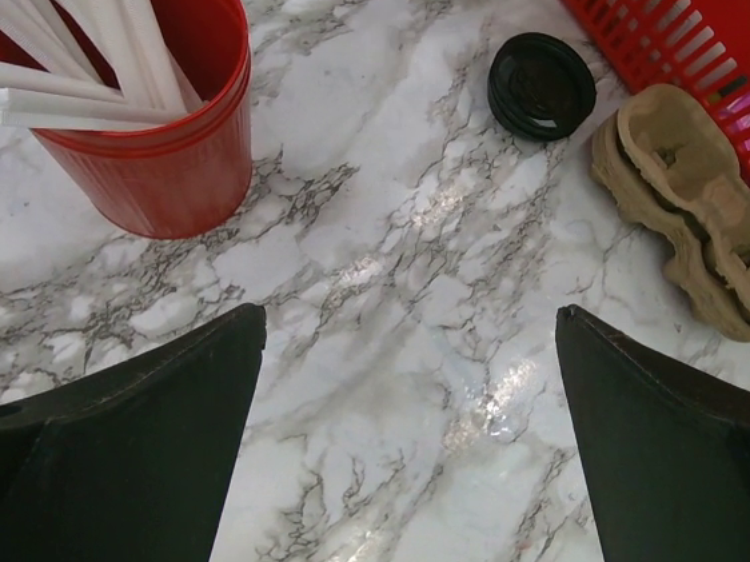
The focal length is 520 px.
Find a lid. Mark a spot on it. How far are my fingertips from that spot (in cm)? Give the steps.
Where the fingertips would meet: pixel (408, 316), depth ≈ 14.9 cm
Lid: pixel (541, 94), depth ≈ 44.0 cm
Forward = object depth - fingertip depth = 44.0 - 14.9 = 29.1 cm
Right of the fingertips ≈ 10.0 cm
Down from the fingertips ≈ -15.1 cm
Straight-line distance = sqrt(forward^2 + right^2 + down^2) = sqrt(29.1^2 + 10.0^2 + (-15.1)^2) = 34.3 cm
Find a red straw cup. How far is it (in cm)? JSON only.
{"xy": [167, 183], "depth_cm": 25.7}
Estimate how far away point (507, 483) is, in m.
0.371
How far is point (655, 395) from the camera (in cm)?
8.5
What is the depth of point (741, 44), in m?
0.378
